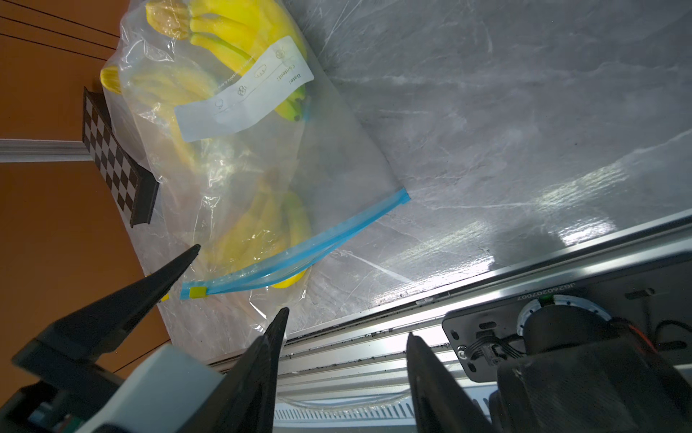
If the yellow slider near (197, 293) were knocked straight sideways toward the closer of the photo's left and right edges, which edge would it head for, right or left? left
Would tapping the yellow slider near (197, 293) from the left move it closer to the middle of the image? yes
